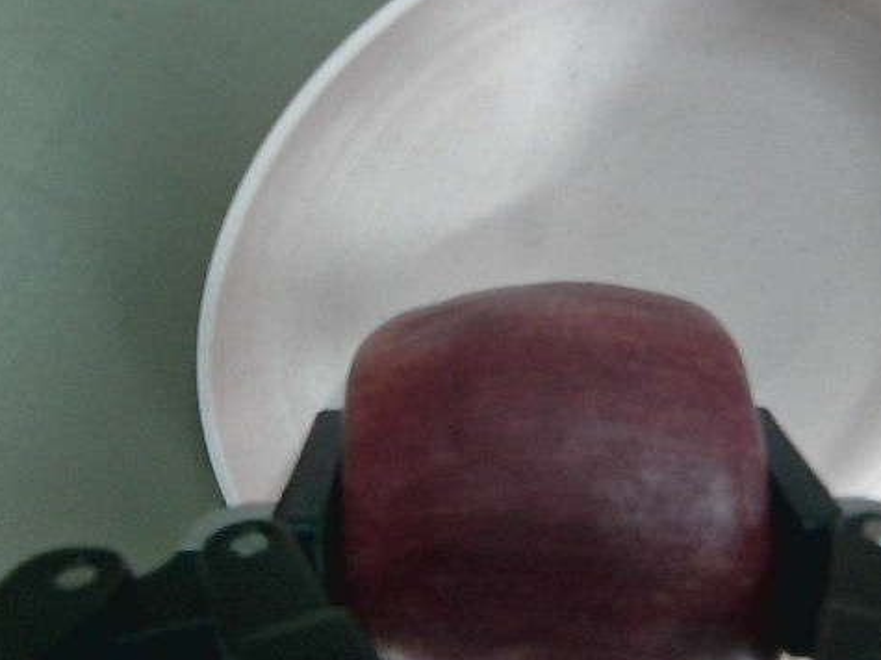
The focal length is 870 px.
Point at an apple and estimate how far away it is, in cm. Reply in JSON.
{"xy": [557, 490], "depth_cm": 11.6}
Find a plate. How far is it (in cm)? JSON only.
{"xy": [753, 95], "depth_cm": 18.2}
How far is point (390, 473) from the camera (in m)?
0.123
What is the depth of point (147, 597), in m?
0.103
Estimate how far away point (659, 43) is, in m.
0.174
